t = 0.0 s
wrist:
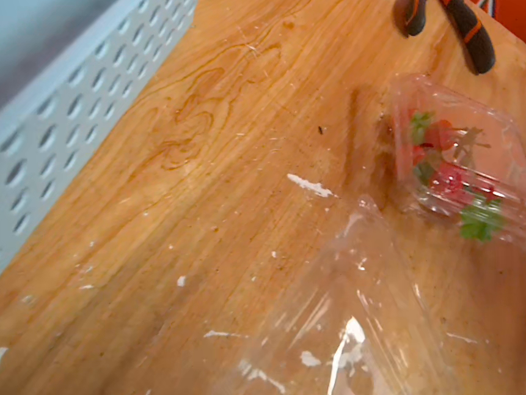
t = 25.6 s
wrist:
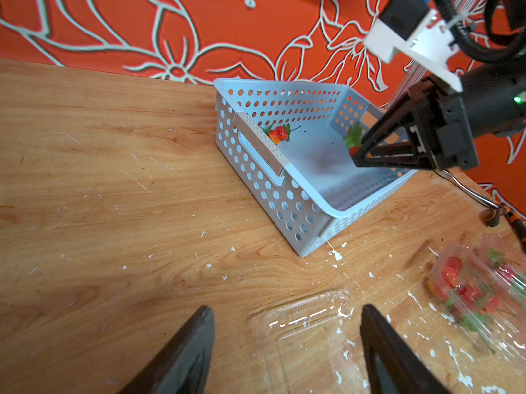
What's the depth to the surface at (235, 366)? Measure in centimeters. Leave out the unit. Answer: 16.5
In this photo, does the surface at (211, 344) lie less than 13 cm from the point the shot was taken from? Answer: Yes.
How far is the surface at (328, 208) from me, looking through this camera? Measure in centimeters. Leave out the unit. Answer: 17.3
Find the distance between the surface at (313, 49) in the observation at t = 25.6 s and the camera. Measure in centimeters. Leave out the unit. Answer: 48.7
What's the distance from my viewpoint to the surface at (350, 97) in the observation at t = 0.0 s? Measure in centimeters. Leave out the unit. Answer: 28.9
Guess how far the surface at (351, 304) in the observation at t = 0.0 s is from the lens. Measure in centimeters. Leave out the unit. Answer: 20.5
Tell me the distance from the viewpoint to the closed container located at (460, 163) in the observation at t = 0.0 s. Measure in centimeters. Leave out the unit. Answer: 22.5
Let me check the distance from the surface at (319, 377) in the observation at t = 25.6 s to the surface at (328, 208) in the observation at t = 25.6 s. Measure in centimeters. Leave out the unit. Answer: 12.3
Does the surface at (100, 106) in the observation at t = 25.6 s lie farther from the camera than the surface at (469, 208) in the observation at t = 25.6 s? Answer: No.
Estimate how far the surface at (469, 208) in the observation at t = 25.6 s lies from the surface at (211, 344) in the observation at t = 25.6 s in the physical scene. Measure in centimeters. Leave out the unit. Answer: 55.4
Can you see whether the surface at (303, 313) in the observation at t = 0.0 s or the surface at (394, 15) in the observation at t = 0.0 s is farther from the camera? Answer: surface at (394, 15) in the observation at t = 0.0 s
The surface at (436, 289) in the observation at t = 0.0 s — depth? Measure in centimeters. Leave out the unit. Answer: 22.9
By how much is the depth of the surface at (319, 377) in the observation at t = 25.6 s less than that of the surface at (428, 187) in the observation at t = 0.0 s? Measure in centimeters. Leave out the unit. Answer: 4.3
